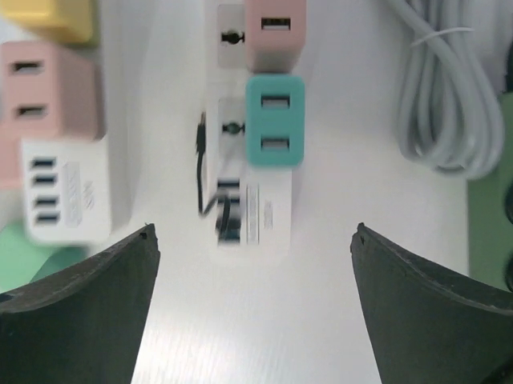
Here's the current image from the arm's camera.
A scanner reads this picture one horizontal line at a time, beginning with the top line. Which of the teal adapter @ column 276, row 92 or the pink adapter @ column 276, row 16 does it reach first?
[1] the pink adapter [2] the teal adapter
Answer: [1]
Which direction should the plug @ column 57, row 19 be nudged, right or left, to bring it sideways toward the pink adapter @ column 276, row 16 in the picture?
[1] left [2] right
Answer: [2]
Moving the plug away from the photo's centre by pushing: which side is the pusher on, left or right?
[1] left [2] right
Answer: [2]
